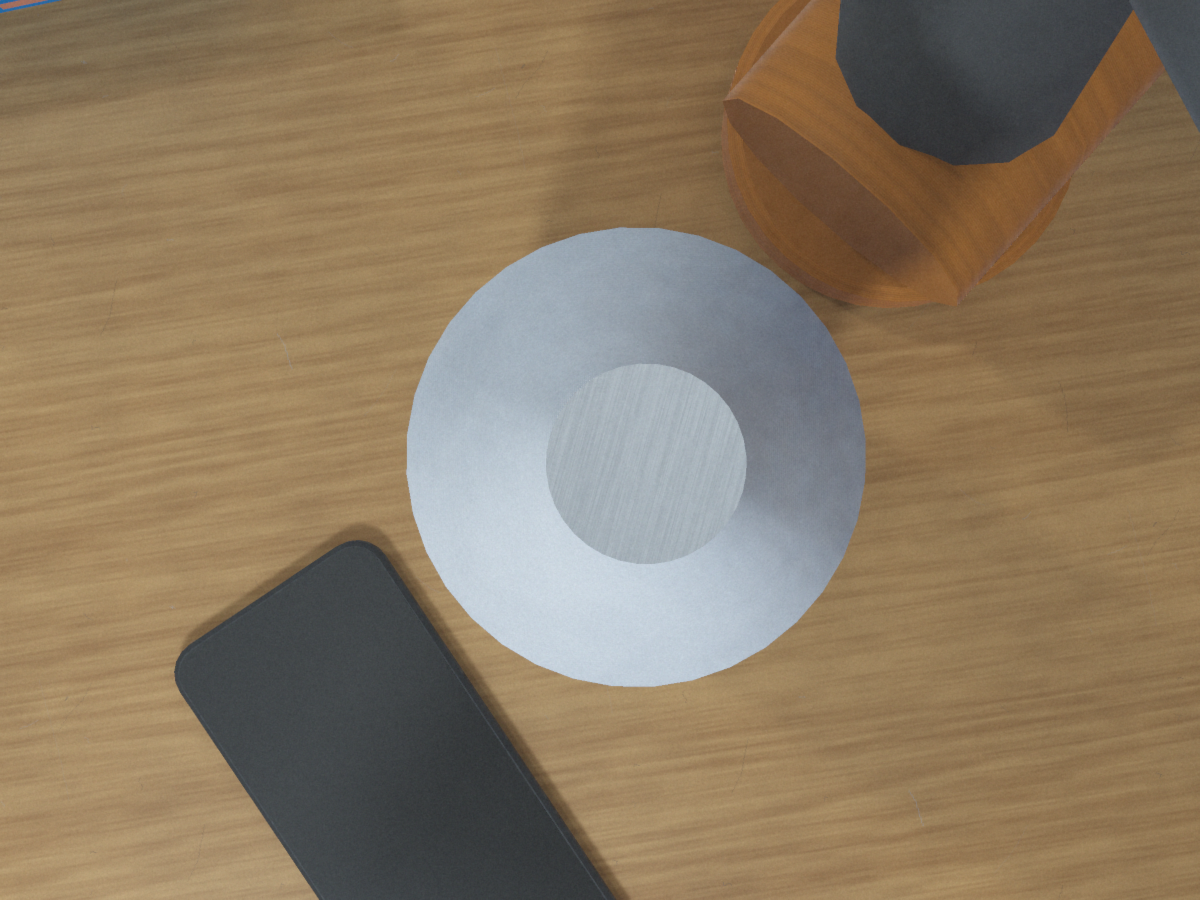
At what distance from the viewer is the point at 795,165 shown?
485 mm

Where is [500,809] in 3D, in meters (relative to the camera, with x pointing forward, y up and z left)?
(0.584, -0.112, 0.031)

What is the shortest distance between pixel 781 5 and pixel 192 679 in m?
0.273

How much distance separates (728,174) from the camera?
57.7 cm

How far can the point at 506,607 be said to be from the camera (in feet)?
1.132

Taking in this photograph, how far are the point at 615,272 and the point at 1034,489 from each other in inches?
11.36

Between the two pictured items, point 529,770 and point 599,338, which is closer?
point 599,338

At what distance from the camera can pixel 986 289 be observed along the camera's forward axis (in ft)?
1.938

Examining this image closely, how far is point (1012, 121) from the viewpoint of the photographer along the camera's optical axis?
1.344 ft

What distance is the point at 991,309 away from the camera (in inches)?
23.26

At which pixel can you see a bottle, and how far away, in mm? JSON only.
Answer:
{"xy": [636, 457], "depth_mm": 280}

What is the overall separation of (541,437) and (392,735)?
0.970 feet

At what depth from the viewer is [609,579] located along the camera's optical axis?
0.315 m

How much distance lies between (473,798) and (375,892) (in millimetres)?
42

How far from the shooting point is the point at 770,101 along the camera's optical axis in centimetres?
45.8

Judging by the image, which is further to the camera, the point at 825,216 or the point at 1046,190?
the point at 825,216

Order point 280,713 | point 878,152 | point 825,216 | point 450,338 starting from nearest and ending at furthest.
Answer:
point 450,338 < point 878,152 < point 825,216 < point 280,713

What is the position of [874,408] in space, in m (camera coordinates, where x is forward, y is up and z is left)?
(0.591, 0.013, -0.086)
